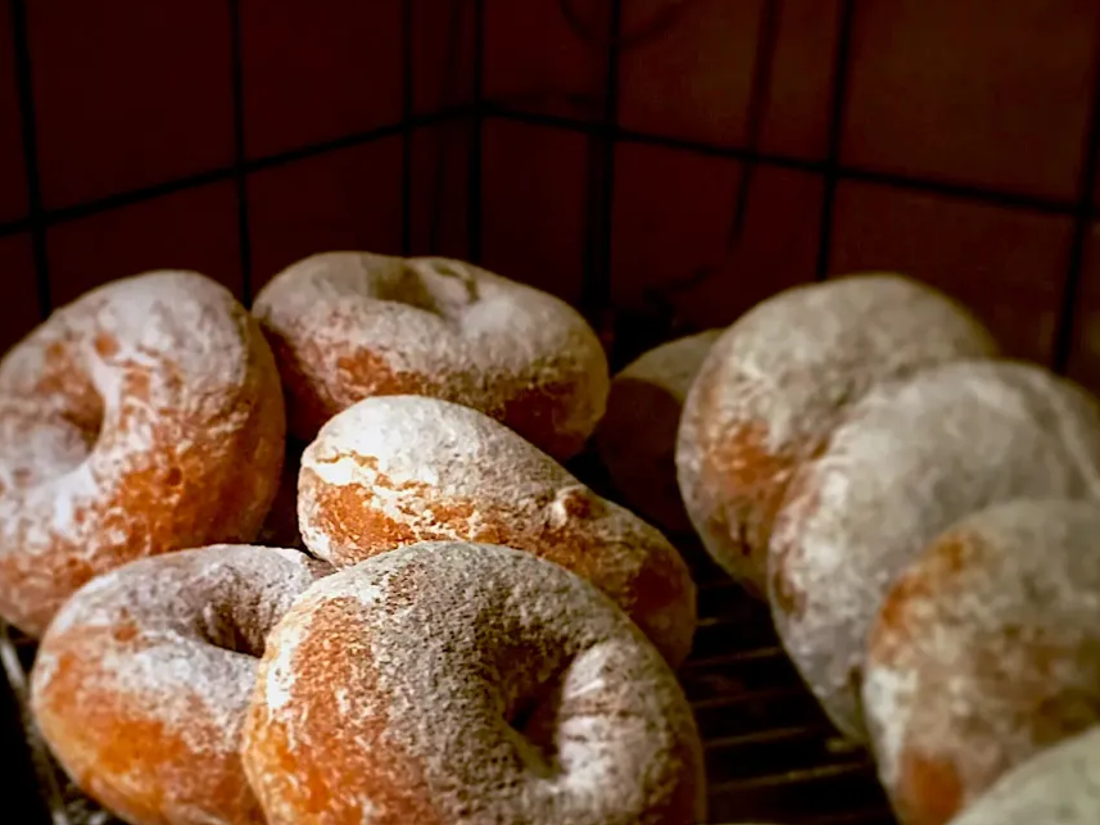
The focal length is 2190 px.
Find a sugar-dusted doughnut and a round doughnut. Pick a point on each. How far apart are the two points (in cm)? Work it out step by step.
Sugar-dusted doughnut: pixel (480, 501), depth ≈ 45.9 cm
Round doughnut: pixel (464, 743), depth ≈ 39.7 cm
Offset in the image plane ≈ 4.4 cm
Depth offset = 45.9 − 39.7 = 6.2 cm
Total distance = √(offset in the image plane² + depth offset²) = √(4.4² + 6.2²) = 7.6 cm
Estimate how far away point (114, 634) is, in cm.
45.1
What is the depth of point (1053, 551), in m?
0.381
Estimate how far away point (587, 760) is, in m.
0.410
